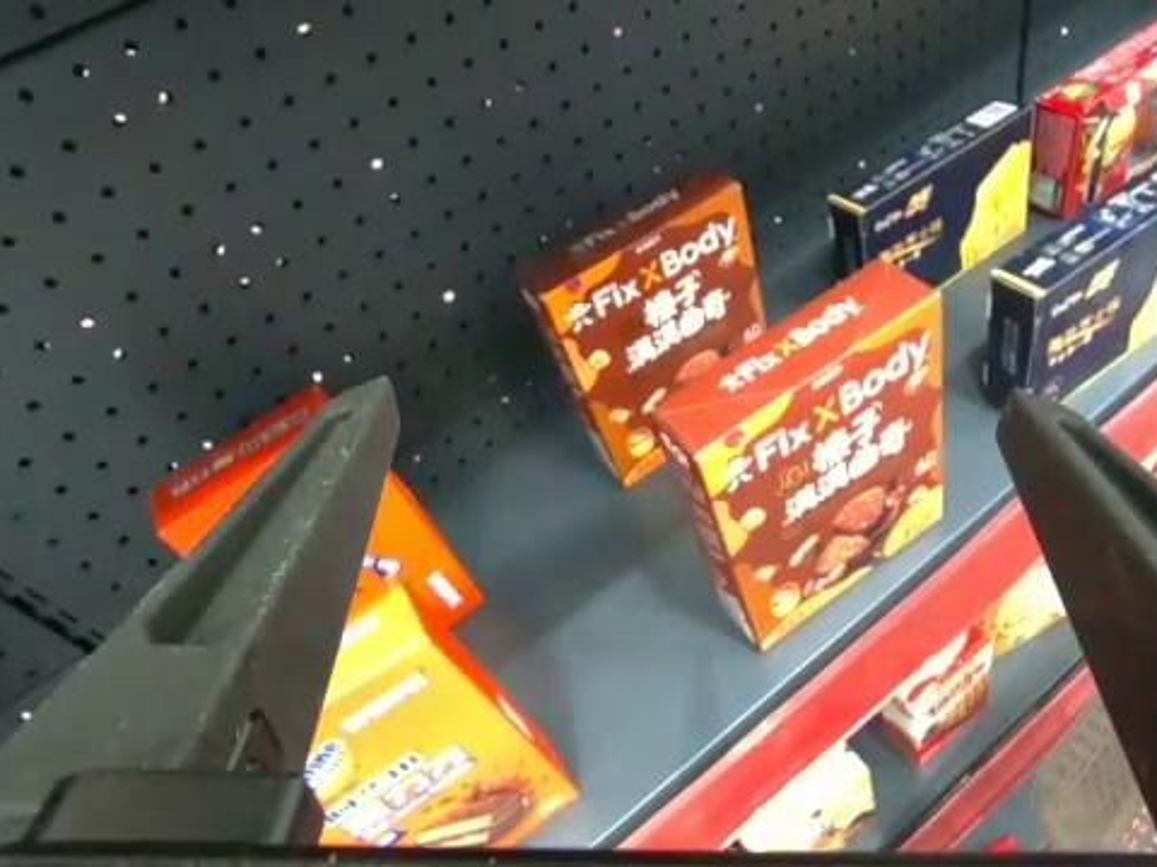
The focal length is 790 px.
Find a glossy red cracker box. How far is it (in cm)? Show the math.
Position in the image: (803, 441)
Opposite edges: (700, 534), (941, 373)
Span in the image = sqrt((941 - 700)^2 + (534 - 373)^2) = 290 px
Real span: about 14.5 cm
Distance from the camera = focal length * real span / span in the image = 790 * 14.5 / 290 = 39.5 cm
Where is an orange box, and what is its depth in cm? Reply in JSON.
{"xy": [198, 492], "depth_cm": 39.7}
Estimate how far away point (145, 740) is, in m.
0.065
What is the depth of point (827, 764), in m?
0.659
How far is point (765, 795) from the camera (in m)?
0.459
